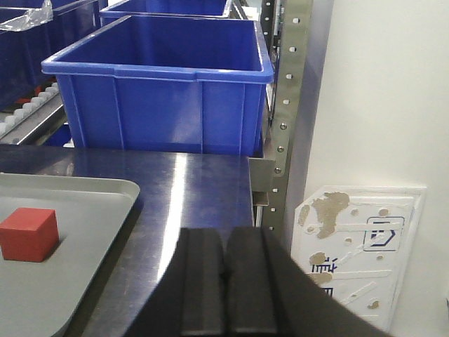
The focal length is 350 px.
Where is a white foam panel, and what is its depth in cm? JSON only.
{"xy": [365, 246], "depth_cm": 82.9}
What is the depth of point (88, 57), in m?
0.638
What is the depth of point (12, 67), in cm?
77.8
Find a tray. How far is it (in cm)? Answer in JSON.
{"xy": [116, 201], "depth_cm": 41.0}
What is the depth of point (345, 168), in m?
0.774
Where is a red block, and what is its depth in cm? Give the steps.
Location: (29, 234)
Endpoints: (29, 208), (29, 261)
Size in the image = 261 - 208 = 53 px
Physical size ≈ 4.7 cm
Depth = focal length * physical size / size in the image = 350 * 4.7 / 53 = 31.0 cm
